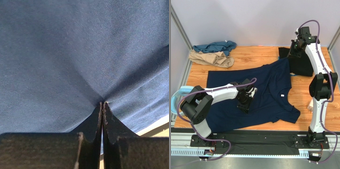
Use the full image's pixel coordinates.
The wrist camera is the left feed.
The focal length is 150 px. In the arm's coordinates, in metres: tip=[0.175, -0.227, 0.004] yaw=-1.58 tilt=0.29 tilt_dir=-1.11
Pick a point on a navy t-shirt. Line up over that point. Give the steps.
Navy t-shirt: at (56, 52)
Going straight down, the gripper lands at: (101, 105)
Gap right in the image ≈ -0.032 m
Gap up in the image ≈ 0.065 m
Image right, in the arm's axes = (cos(yaw), sin(yaw)) = (cos(-1.58), sin(-1.58)) = (-0.009, -1.000)
Image up, in the arm's axes = (-sin(yaw), cos(yaw)) = (1.000, -0.009)
Move = gap right · image right + gap up · image up = -0.032 · (-0.009, -1.000) + 0.065 · (1.000, -0.009) = (0.065, 0.031) m
Target = tip + move = (0.175, -0.227) + (0.065, 0.031) = (0.240, -0.196) m
Length of the move = √(0.065² + 0.031²) = 0.072 m
Lined up to begin with (within 0.02 m)? 0.072 ≥ 0.02, so no
